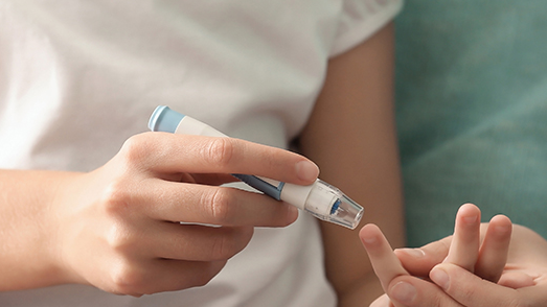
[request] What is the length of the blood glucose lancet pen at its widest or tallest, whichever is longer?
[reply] 108 millimetres
